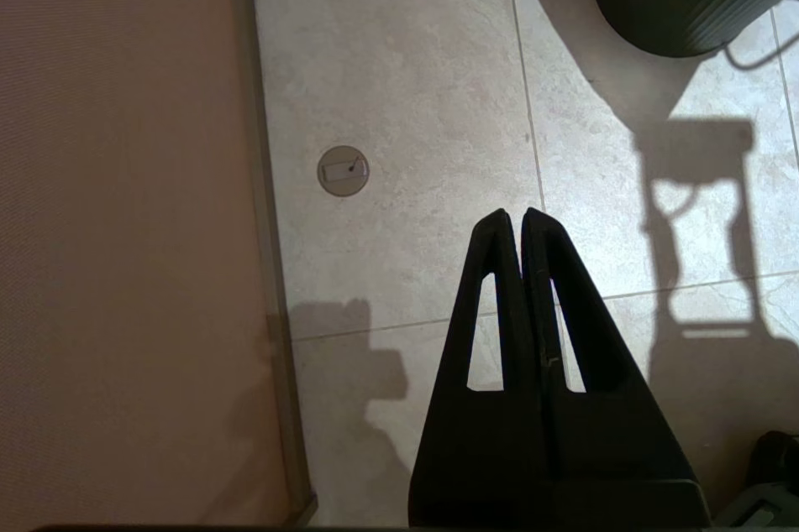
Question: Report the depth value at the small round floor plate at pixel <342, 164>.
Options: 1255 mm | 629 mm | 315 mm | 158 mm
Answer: 629 mm

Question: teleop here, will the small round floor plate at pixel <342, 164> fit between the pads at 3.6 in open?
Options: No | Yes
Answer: Yes

